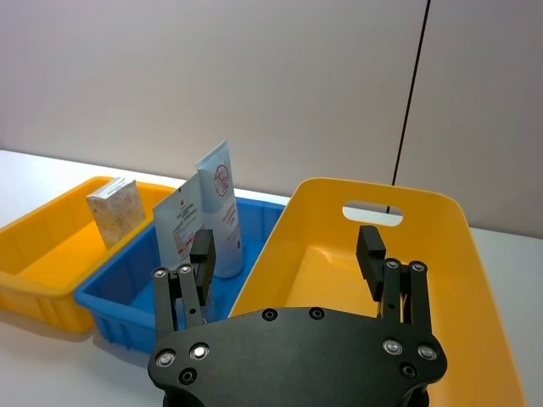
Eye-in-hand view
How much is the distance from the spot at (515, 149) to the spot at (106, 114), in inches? About 27.6 in, straight-line.
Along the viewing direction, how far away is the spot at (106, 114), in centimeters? Around 65.7 cm.
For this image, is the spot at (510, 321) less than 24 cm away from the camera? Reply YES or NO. NO
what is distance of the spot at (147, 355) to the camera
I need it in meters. Somewhere near 0.359 m.
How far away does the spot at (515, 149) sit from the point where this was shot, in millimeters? Depth: 454 mm.
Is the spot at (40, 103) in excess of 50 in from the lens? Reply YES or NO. NO
